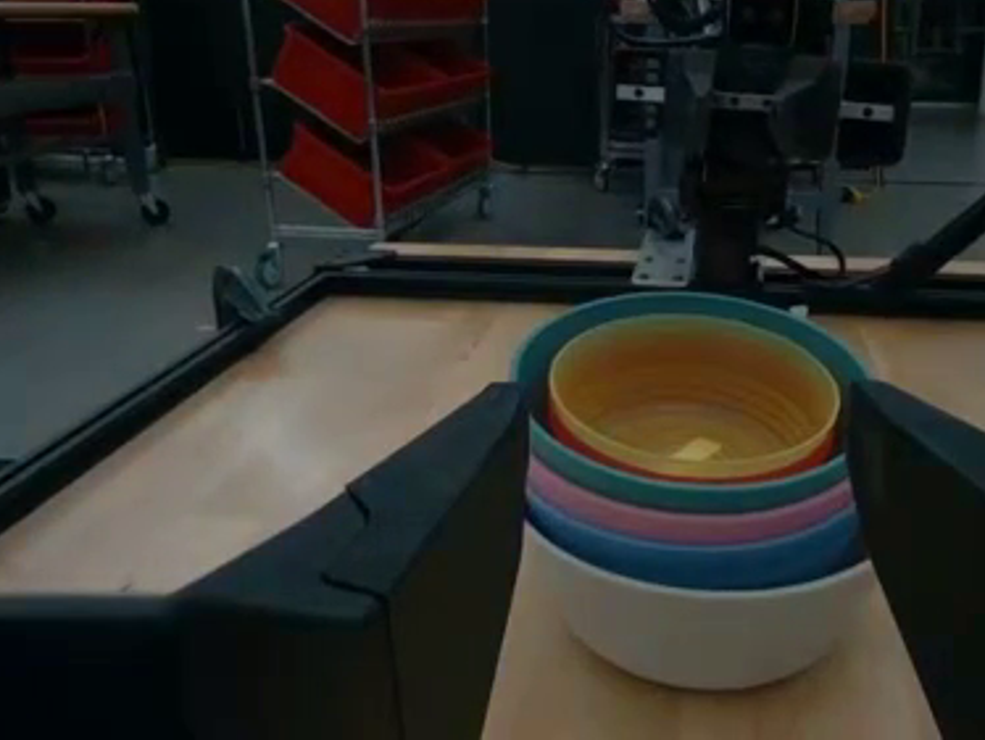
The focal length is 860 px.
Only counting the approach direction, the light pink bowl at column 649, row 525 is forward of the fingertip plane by 15.3 cm.
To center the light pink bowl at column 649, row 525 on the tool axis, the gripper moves 0.2 cm to the left and 12.8 cm down.
